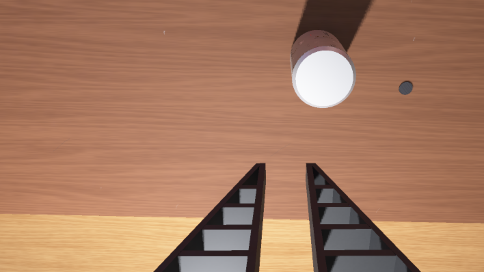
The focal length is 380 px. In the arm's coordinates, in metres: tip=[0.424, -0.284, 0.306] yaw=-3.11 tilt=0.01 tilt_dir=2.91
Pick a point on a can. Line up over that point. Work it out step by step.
Can: at (321, 70)
Spot straight below the gripper: (282, 24)
Offset right in the picture ≈ 0.044 m
Offset up in the picture ≈ -0.033 m
Picture right, in the arm's axes = (cos(yaw), sin(yaw)) = (cos(-3.11), sin(-3.11)) = (-1.000, -0.032)
Picture up, in the arm's axes = (-sin(yaw), cos(yaw)) = (0.032, -1.000)
Move = offset right × picture right + offset up × picture up = 0.044 × (-1.000, -0.032) + (-0.033) × (0.032, -1.000) = (-0.045, 0.032) m
Goal = tip + move = (0.424, -0.284) + (-0.045, 0.032) = (0.379, -0.252) m
Distance to move = √((-0.045)² + 0.032²) = 0.055 m
Lined up already (within 0.02 m)? 0.055 ≥ 0.02, so no
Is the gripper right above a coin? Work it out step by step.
Coin: at (405, 88)
Spot straight below the gripper: (282, 24)
Offset right in the picture ≈ 0.180 m
Offset up in the picture ≈ -0.093 m
Picture right, in the arm's axes = (cos(yaw), sin(yaw)) = (cos(-3.11), sin(-3.11)) = (-1.000, -0.032)
Picture up, in the arm's axes = (-sin(yaw), cos(yaw)) = (0.032, -1.000)
Move = offset right × picture right + offset up × picture up = 0.180 × (-1.000, -0.032) + (-0.093) × (0.032, -1.000) = (-0.183, 0.087) m
Goal = tip + move = (0.424, -0.284) + (-0.183, 0.087) = (0.241, -0.197) m
Distance to move = √((-0.183)² + 0.087²) = 0.203 m
Lined up (within 0.02 m)? 0.203 ≥ 0.02, so no
